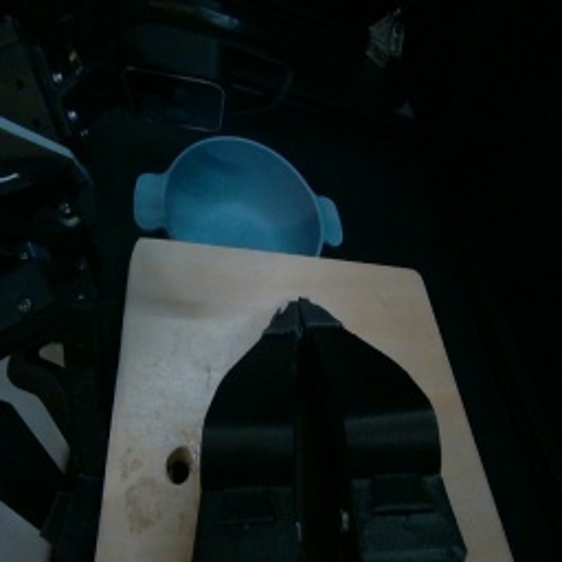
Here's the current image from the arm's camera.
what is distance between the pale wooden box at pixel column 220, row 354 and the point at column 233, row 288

~3.0 cm

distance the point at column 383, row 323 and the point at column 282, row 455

~14.0 cm

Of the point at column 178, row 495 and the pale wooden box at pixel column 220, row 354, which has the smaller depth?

The point at column 178, row 495

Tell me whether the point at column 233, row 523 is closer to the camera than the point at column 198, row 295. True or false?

True

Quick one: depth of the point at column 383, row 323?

~19.7 cm

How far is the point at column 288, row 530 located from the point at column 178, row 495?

~7.4 cm

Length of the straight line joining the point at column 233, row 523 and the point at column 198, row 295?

~11.1 cm

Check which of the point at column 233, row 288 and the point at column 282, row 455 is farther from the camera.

The point at column 233, row 288

